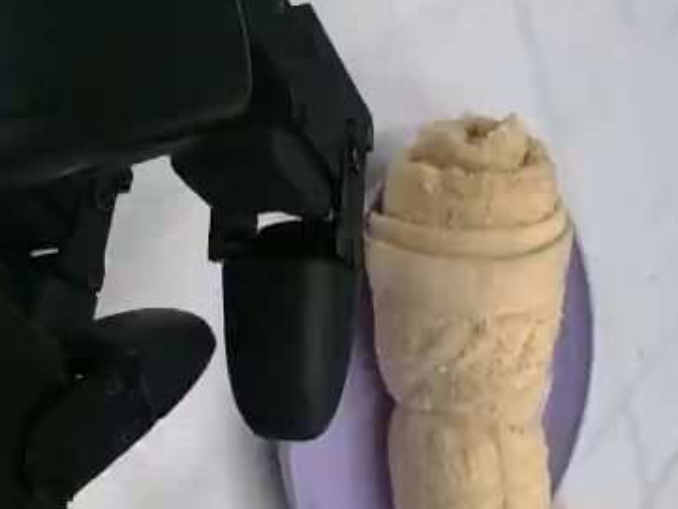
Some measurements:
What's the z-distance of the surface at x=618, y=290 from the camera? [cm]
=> approx. 46.0 centimetres
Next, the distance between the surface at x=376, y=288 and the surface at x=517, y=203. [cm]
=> approx. 5.7 centimetres
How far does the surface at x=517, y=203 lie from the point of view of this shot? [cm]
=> approx. 25.0 centimetres
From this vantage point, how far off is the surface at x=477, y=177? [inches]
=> approx. 9.7 inches
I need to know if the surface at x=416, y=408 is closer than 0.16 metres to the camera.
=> nope
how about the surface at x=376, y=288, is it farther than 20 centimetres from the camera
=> yep
